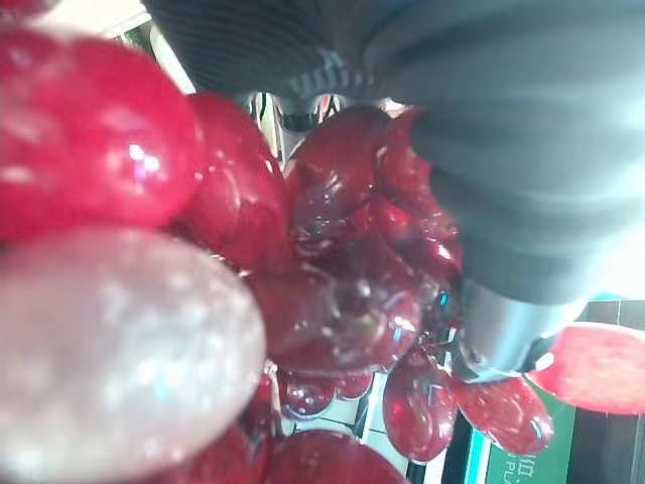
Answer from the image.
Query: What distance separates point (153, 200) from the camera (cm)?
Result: 5.2 centimetres
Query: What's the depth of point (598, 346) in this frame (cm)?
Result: 10.8 centimetres
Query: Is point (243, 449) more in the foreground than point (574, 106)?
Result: No
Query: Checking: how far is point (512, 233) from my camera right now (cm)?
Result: 5.2 centimetres
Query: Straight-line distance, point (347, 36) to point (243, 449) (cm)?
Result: 7.7 centimetres
